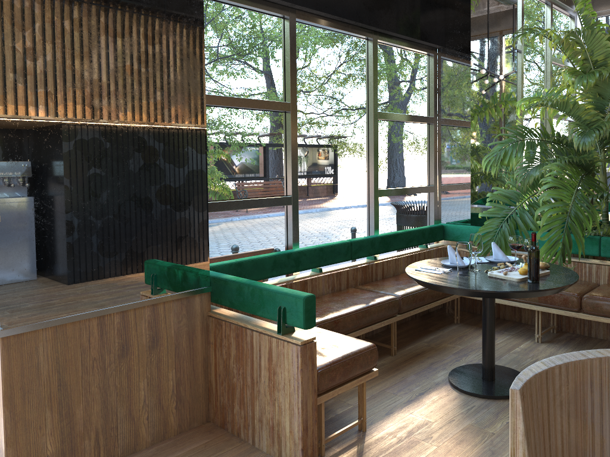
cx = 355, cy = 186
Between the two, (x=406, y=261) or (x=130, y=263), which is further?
(x=406, y=261)

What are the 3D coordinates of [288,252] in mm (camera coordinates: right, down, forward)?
(-480, 474, 3772)

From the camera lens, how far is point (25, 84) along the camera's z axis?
7.56ft

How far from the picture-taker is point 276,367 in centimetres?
262

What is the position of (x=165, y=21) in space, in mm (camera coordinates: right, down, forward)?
(-998, -866, 2782)

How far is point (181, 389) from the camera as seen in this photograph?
2.90m

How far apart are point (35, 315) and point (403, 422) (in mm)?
1968

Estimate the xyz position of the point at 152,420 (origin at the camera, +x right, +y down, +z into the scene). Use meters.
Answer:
(-1.06, 1.23, 2.78)

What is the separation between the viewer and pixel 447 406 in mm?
3190

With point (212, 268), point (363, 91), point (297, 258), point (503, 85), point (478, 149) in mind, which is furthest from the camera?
point (503, 85)

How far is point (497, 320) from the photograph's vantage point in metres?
4.88

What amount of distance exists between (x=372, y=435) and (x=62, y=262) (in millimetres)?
1801

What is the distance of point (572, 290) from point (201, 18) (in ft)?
10.7

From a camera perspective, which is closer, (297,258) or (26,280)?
(26,280)

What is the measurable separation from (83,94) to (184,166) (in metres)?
0.62

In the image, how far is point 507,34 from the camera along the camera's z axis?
18.8 ft

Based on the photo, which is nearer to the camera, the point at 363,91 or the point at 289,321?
the point at 289,321

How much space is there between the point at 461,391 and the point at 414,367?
0.49m

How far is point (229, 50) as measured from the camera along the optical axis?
360 centimetres

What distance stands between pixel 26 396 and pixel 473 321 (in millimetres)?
3610

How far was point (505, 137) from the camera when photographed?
5754 millimetres

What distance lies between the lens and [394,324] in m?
4.01

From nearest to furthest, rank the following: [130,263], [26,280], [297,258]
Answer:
[26,280] → [130,263] → [297,258]
